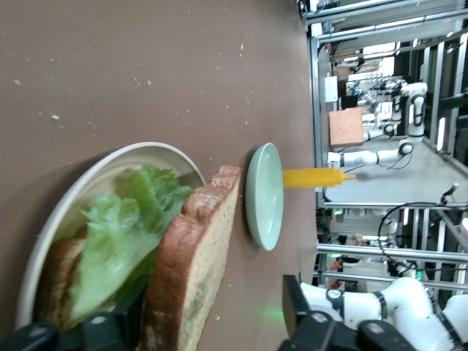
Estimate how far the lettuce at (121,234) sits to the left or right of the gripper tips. Left: 5.7 centimetres
